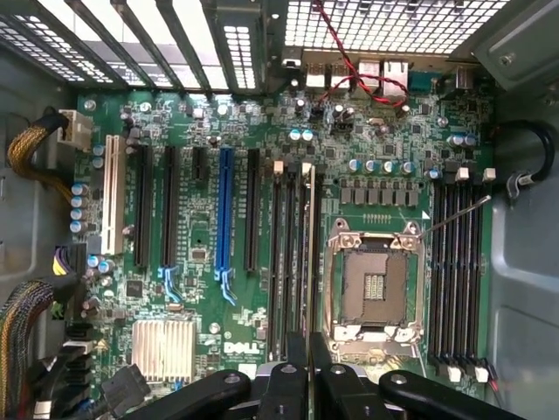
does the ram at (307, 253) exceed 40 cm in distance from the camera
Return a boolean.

false

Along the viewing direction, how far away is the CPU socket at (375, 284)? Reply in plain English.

I'd say 26.3 cm.

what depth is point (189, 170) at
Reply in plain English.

Approximately 26.1 cm.

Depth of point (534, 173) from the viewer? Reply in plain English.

Somewhere near 22.6 cm.

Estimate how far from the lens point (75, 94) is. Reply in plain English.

The depth is 25.8 cm.

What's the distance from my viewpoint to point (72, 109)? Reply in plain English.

Roughly 23.5 cm from the viewpoint.

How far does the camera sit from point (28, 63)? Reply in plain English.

21.5 cm or so.

